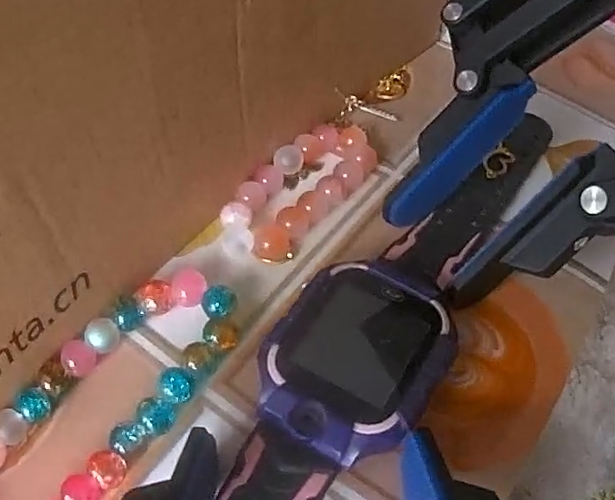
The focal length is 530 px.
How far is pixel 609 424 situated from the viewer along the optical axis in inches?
5.48

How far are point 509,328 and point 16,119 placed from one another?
0.150 meters

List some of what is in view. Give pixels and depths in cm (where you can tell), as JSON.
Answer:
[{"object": "tiny gold earring", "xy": [501, 163]}, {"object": "multicoloured bead bracelet", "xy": [130, 393]}, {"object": "torn cardboard box", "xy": [44, 149], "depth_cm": 10.9}, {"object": "purple smartwatch", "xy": [353, 358], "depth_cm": 13.3}]

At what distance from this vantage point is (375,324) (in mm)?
140

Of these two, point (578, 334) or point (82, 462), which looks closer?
point (82, 462)

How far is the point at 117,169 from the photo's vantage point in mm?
133

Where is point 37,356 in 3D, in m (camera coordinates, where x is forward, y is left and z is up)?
(0.141, 0.080, -0.030)

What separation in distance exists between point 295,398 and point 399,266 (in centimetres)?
5.6

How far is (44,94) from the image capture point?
10.1 cm

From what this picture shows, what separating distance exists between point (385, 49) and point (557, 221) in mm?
126

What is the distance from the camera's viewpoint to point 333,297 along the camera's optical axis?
145mm

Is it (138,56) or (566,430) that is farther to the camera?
(566,430)

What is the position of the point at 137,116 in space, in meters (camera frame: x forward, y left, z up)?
(0.129, 0.043, 0.035)

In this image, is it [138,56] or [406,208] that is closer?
[138,56]

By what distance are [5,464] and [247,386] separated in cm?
7.9

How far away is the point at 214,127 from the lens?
6.20 inches

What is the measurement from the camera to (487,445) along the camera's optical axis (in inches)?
5.43

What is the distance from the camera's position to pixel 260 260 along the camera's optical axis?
0.574 ft
